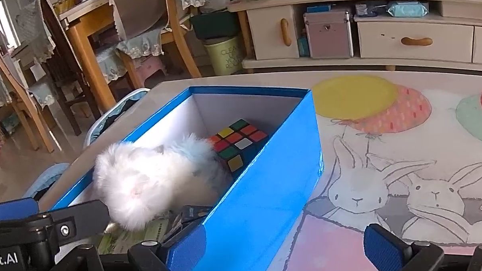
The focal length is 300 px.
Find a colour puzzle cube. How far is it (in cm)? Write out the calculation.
Pixel: (238, 143)
Edge pixels: (221, 158), (262, 131)
Apparent span = sqrt((262 - 221)^2 + (158 - 131)^2) = 49 px
True span: about 5.0 cm
Distance from the camera = focal length * true span / apparent span = 300 * 5.0 / 49 = 30.6 cm
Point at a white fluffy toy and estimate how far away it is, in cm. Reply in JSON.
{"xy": [140, 183], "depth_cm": 21.0}
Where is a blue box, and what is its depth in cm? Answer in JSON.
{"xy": [223, 259], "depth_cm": 17.8}
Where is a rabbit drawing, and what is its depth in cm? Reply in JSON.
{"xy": [360, 188], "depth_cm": 28.5}
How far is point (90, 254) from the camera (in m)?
0.07
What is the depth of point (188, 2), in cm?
133.2
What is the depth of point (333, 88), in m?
0.45
